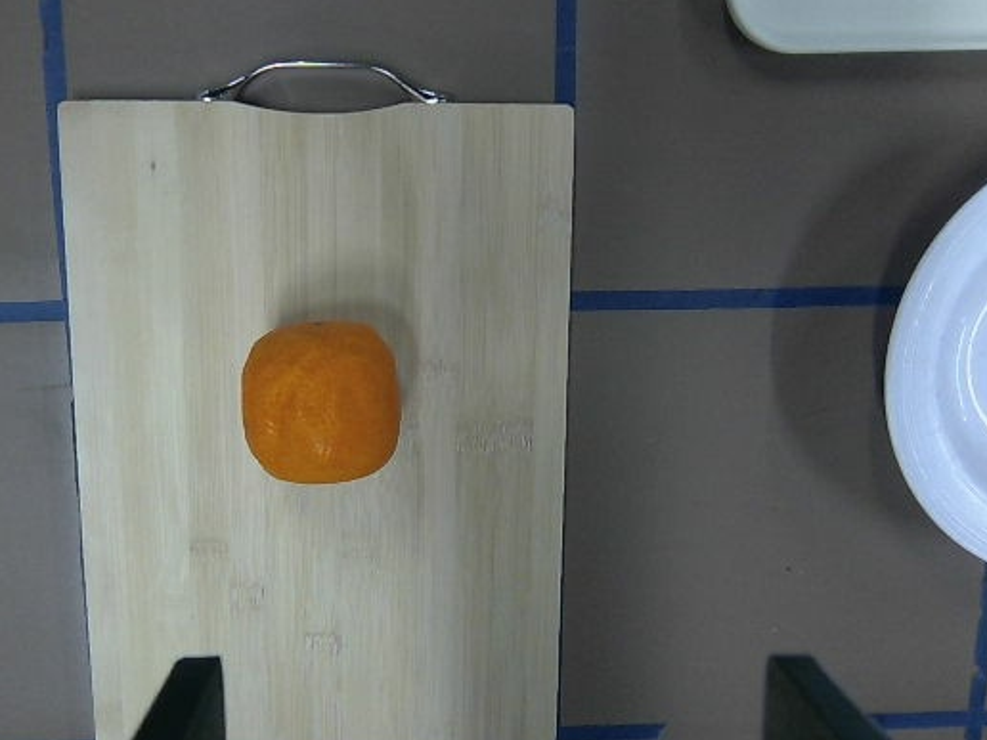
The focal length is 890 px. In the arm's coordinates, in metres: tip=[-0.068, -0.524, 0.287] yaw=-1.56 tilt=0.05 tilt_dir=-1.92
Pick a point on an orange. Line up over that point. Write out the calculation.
Orange: at (322, 392)
Going straight down, the gripper lands at: (422, 406)
Error right in the image: about -0.044 m
Error up in the image: about 0.019 m
Image right, in the arm's axes = (cos(yaw), sin(yaw)) = (cos(-1.56), sin(-1.56)) = (0.011, -1.000)
Image up, in the arm's axes = (-sin(yaw), cos(yaw)) = (1.000, 0.011)
Move = error right * image right + error up * image up = -0.044 * (0.011, -1.000) + 0.019 * (1.000, 0.011) = (0.019, 0.044) m
Target = tip + move = (-0.068, -0.524) + (0.019, 0.044) = (-0.049, -0.480) m
Distance to move = sqrt(0.019^2 + 0.044^2) = 0.048 m
Lined up to begin with (within 0.02 m)? 0.048 >= 0.02, so no
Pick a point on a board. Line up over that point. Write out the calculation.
Board: at (377, 612)
Going straight down, the gripper lands at: (422, 406)
Error right in the image: about -0.024 m
Error up in the image: about -0.108 m
Image right, in the arm's axes = (cos(yaw), sin(yaw)) = (cos(-1.56), sin(-1.56)) = (0.011, -1.000)
Image up, in the arm's axes = (-sin(yaw), cos(yaw)) = (1.000, 0.011)
Move = error right * image right + error up * image up = -0.024 * (0.011, -1.000) + (-0.108) * (1.000, 0.011) = (-0.108, 0.023) m
Target = tip + move = (-0.068, -0.524) + (-0.108, 0.023) = (-0.176, -0.501) m
Distance to move = sqrt((-0.108)^2 + 0.023^2) = 0.110 m
Lined up to begin with (within 0.02 m)? 0.110 >= 0.02, so no
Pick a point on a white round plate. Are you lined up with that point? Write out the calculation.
White round plate: at (955, 368)
Going straight down, the gripper lands at: (422, 406)
Error right in the image: about 0.266 m
Error up in the image: about 0.014 m
Image right, in the arm's axes = (cos(yaw), sin(yaw)) = (cos(-1.56), sin(-1.56)) = (0.011, -1.000)
Image up, in the arm's axes = (-sin(yaw), cos(yaw)) = (1.000, 0.011)
Move = error right * image right + error up * image up = 0.266 * (0.011, -1.000) + 0.014 * (1.000, 0.011) = (0.017, -0.266) m
Target = tip + move = (-0.068, -0.524) + (0.017, -0.266) = (-0.051, -0.790) m
Distance to move = sqrt(0.017^2 + (-0.266)^2) = 0.267 m
Lined up (within 0.02 m)? 0.267 >= 0.02, so no
